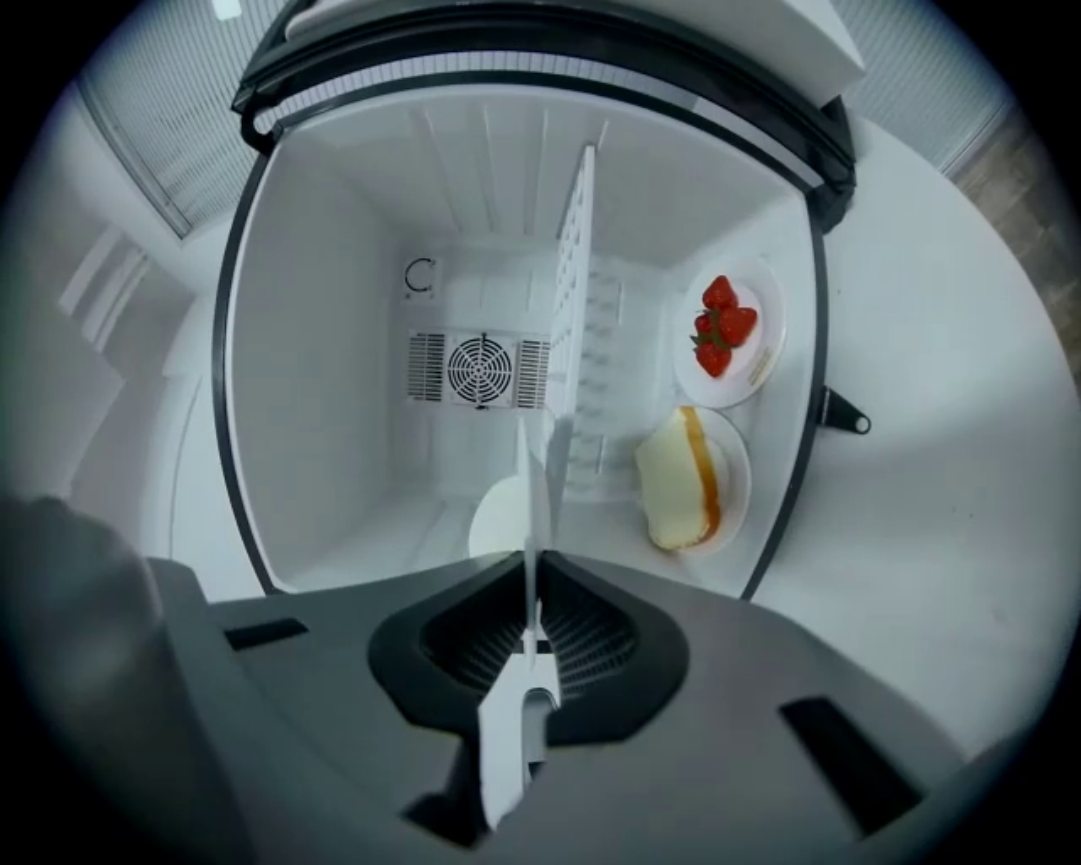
the fan grille at column 478, row 367 broader than 100mm
Write 1 for yes and 0 for no.
0
The plate at column 752, row 281 and the bread at column 678, row 460: distance?
187mm.
